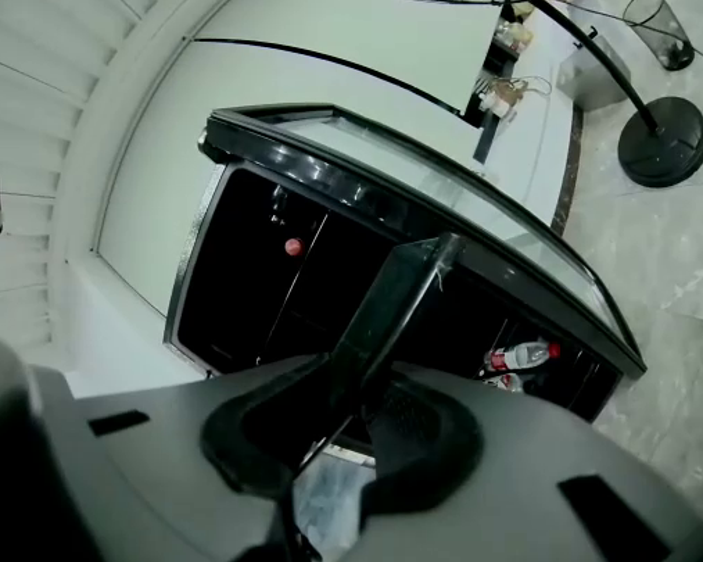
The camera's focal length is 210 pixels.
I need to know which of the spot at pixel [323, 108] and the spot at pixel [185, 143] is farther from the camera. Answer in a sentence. That would be the spot at pixel [185, 143].
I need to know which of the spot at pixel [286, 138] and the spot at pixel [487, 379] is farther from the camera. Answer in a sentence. That would be the spot at pixel [487, 379].
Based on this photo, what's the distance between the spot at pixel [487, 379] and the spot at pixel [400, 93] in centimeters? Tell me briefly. Just about 124.9cm.
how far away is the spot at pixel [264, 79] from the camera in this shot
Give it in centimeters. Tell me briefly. About 76.3cm from the camera.
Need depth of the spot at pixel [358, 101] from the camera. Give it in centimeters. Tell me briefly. 79.8cm, roughly.
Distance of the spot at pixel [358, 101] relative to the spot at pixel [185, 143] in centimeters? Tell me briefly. Just about 98.2cm.
